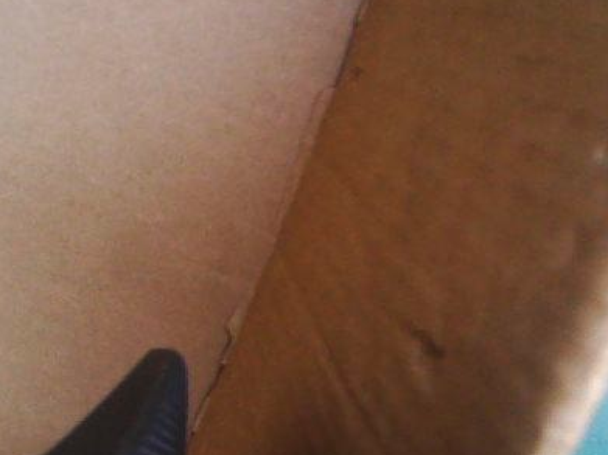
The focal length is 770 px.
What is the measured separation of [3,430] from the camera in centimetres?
16.5

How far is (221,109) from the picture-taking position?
0.508 feet

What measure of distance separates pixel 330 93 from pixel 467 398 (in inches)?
3.47

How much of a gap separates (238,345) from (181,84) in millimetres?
55

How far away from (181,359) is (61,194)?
57 millimetres

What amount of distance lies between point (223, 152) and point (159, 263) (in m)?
0.027

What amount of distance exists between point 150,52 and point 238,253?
45 mm

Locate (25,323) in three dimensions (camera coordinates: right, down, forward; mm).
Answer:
(-58, 20, 160)

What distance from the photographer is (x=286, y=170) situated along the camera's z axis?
15.9cm

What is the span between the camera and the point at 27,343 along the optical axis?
0.528 feet

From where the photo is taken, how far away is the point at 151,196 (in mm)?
157

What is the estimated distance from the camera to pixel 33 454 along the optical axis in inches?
6.56

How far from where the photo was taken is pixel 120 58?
0.149 m

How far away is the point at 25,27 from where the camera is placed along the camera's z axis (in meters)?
0.144

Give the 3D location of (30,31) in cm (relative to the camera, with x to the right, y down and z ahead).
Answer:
(-5.2, -3.7, 14.4)

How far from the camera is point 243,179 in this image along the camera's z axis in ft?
0.520

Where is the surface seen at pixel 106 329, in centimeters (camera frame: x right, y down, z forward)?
(-4.2, 2.2, 16.2)
